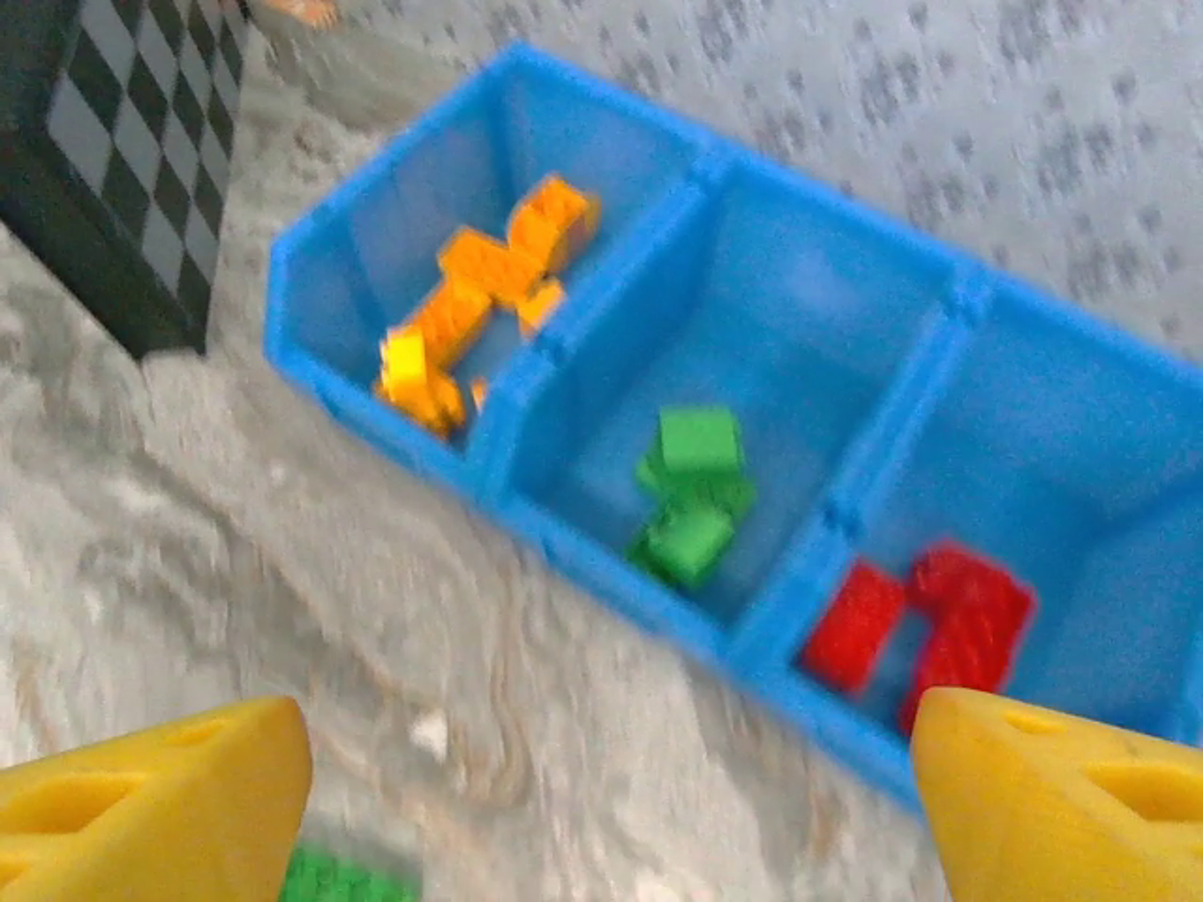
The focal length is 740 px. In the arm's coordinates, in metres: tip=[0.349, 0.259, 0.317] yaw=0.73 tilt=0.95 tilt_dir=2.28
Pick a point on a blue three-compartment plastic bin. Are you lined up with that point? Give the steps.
Blue three-compartment plastic bin: pixel (921, 399)
Going straight down, the gripper lands at: (600, 827)
Offset right in the image ≈ 0.151 m
Offset up in the image ≈ 0.170 m
Image right, in the arm's axes = (cos(yaw), sin(yaw)) = (cos(0.73), sin(0.73)) = (0.745, 0.667)
Image up, in the arm's axes = (-sin(yaw), cos(yaw)) = (-0.667, 0.745)
Move = offset right × image right + offset up × image up = 0.151 × (0.745, 0.667) + 0.170 × (-0.667, 0.745) = (-0.001, 0.227) m
Goal = tip + move = (0.349, 0.259) + (-0.001, 0.227) = (0.348, 0.486) m
Length of the move = √((-0.001)² + 0.227²) = 0.227 m
Lined up (within 0.02 m)? 0.227 ≥ 0.02, so no
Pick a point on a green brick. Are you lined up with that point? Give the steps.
Green brick: pixel (700, 436)
Going straight down, the gripper lands at: (600, 827)
Offset right in the image ≈ 0.054 m
Offset up in the image ≈ 0.179 m
Image right, in the arm's axes = (cos(yaw), sin(yaw)) = (cos(0.73), sin(0.73)) = (0.745, 0.667)
Image up, in the arm's axes = (-sin(yaw), cos(yaw)) = (-0.667, 0.745)
Move = offset right × image right + offset up × image up = 0.054 × (0.745, 0.667) + 0.179 × (-0.667, 0.745) = (-0.079, 0.169) m
Goal = tip + move = (0.349, 0.259) + (-0.079, 0.169) = (0.270, 0.428) m
Length of the move = √((-0.079)² + 0.169²) = 0.187 m
Lined up (within 0.02 m)? 0.187 ≥ 0.02, so no
